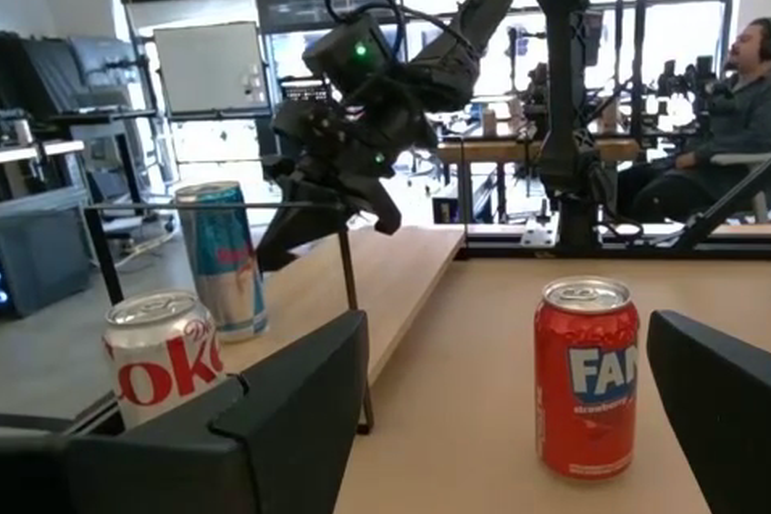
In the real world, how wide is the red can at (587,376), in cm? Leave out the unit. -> 6.2
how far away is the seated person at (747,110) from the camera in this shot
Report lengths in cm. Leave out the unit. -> 194.2
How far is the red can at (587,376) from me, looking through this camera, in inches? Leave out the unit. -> 12.2
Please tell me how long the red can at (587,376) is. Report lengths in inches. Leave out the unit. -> 5.1
